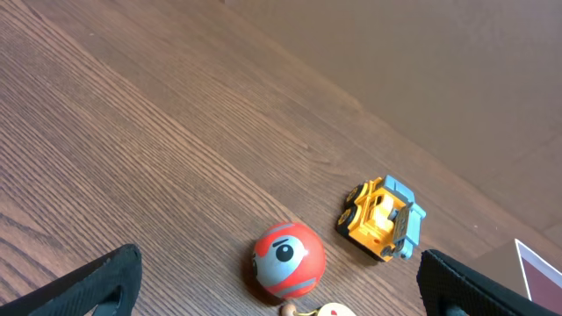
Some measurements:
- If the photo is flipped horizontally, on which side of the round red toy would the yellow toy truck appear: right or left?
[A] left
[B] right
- [A] left
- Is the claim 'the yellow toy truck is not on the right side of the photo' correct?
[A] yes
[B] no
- [B] no
